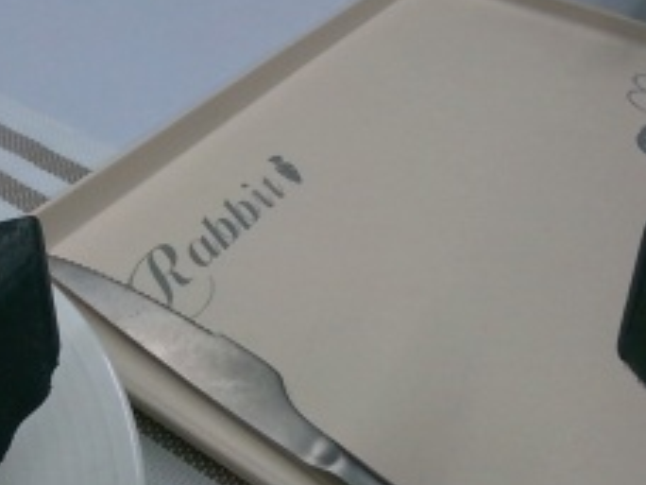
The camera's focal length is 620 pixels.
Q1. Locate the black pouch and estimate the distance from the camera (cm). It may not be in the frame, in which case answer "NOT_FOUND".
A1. NOT_FOUND

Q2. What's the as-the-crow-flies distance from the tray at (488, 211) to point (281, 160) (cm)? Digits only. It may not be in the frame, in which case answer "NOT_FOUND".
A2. 9.1

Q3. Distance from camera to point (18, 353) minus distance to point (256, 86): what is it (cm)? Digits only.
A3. -22.3

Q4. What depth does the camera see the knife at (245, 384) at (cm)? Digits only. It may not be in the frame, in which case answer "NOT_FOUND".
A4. 18.3

